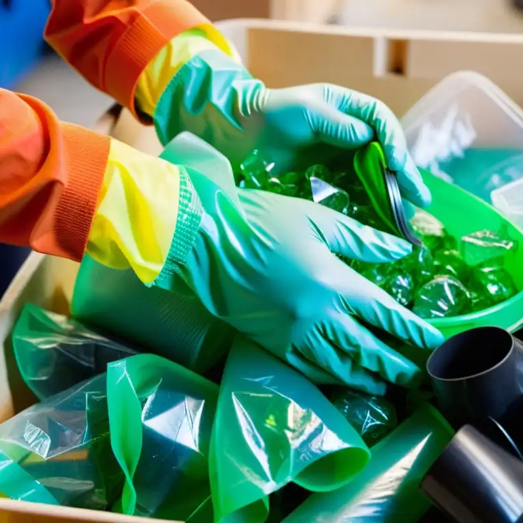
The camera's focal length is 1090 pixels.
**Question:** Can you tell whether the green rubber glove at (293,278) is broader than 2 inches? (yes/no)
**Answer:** yes

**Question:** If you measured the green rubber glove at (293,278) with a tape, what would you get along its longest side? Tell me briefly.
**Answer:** around 9.5 inches

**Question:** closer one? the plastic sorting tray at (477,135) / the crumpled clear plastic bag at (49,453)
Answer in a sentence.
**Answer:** The crumpled clear plastic bag is closer.

